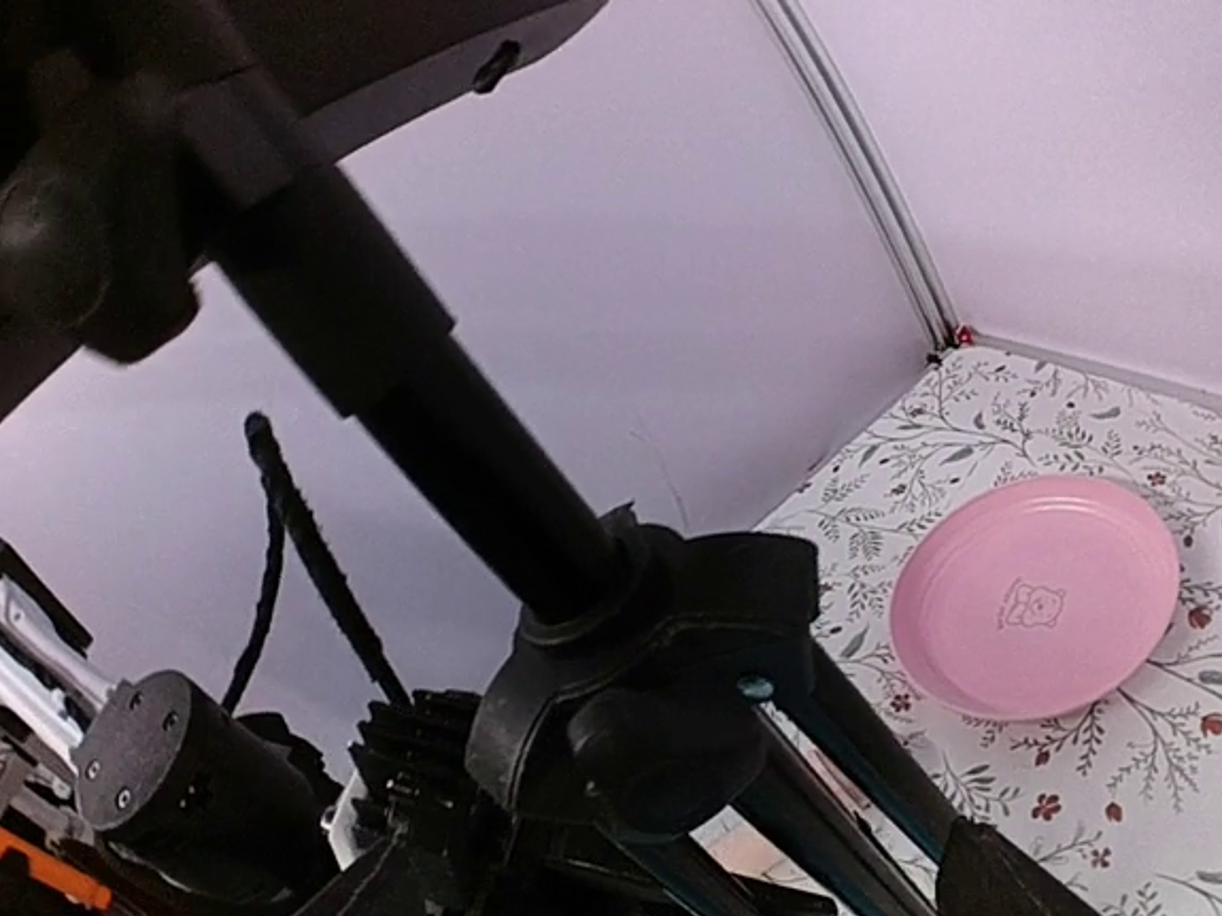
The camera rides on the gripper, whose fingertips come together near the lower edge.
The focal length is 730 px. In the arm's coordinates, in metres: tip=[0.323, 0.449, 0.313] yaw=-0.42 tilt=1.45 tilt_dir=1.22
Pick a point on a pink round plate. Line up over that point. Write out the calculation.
Pink round plate: at (1038, 596)
Where the gripper would land: (683, 875)
Offset right in the picture ≈ 0.108 m
Offset up in the picture ≈ 0.281 m
Picture right, in the arm's axes = (cos(yaw), sin(yaw)) = (cos(-0.42), sin(-0.42)) = (0.913, -0.408)
Picture up, in the arm's axes = (-sin(yaw), cos(yaw)) = (0.408, 0.913)
Move = offset right × picture right + offset up × picture up = 0.108 × (0.913, -0.408) + 0.281 × (0.408, 0.913) = (0.213, 0.212) m
Goal = tip + move = (0.323, 0.449) + (0.213, 0.212) = (0.536, 0.661) m
Length of the move = √(0.213² + 0.212²) = 0.301 m
Lined up before the move (within 0.02 m)? 0.301 ≥ 0.02, so no
